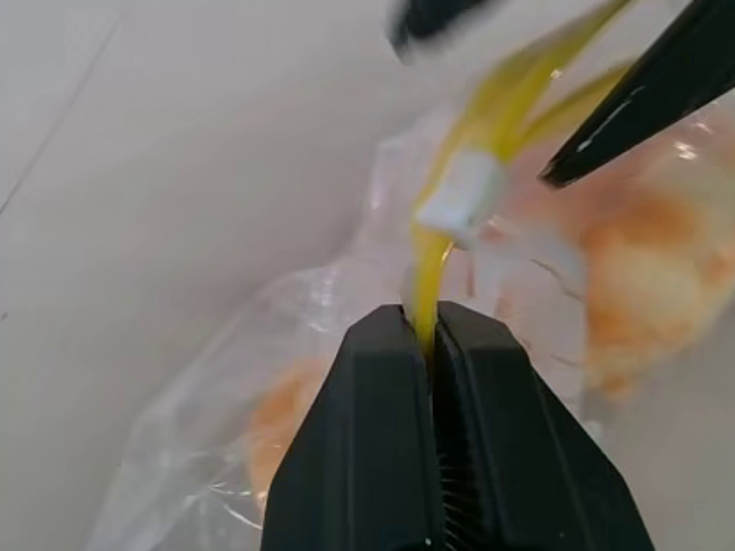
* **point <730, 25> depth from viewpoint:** 9.8 cm
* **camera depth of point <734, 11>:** 9.7 cm
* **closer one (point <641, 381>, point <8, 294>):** point <641, 381>
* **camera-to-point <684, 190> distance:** 15.5 cm
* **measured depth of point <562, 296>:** 14.4 cm
